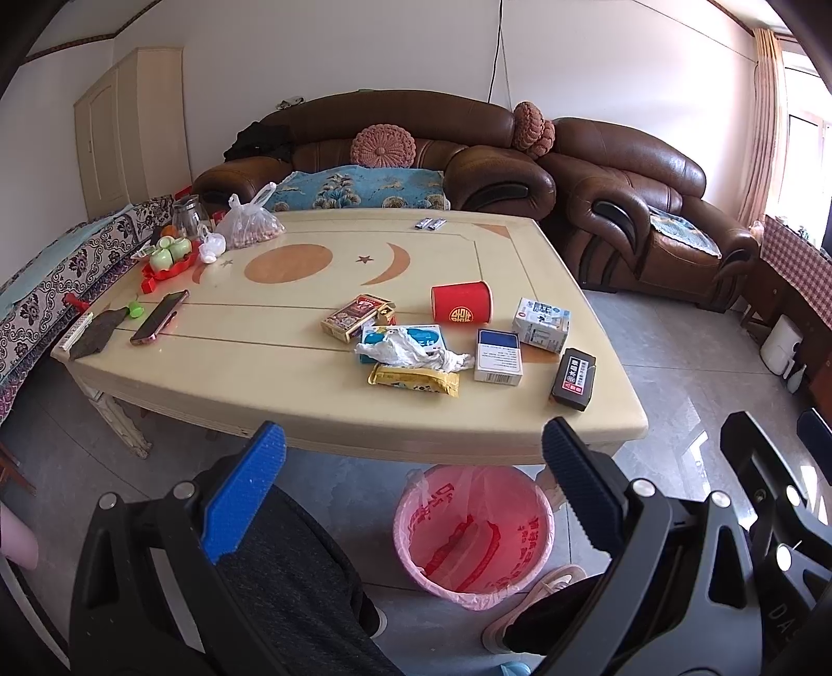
Does the red cup at (457, 303) have a width larger than 2 centimetres? Write 1 for yes and 0 for no.
1
What's the physical length of the red cup at (457, 303)?
Around 9.0 centimetres.
The phone at (166, 311) is how far from the camera?
Around 49.9 centimetres.
Which of the red cup at (457, 303) and the pink bin at (472, 531) is at the greater distance from the camera?
The pink bin.
